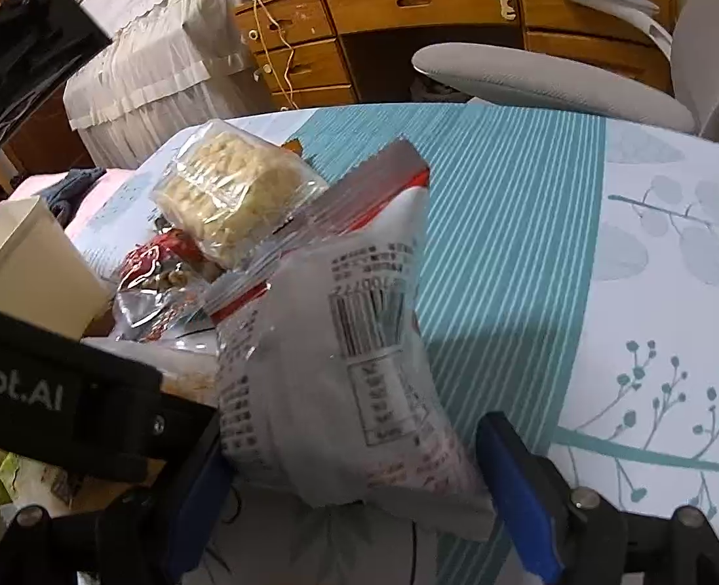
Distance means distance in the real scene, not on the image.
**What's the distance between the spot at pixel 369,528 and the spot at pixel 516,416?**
I'd say 6.2cm.

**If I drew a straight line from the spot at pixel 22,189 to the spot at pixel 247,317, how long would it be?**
They're about 198.2cm apart.

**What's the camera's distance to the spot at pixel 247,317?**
10.4cm from the camera.

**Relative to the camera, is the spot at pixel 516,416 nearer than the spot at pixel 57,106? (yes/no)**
Yes.

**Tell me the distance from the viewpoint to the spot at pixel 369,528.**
Estimated at 11.4cm.

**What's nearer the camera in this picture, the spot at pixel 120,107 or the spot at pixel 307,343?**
The spot at pixel 307,343 is in front.

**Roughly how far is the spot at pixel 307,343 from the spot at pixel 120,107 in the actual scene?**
The distance is about 191.1cm.

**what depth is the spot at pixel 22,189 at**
Estimated at 130.4cm.

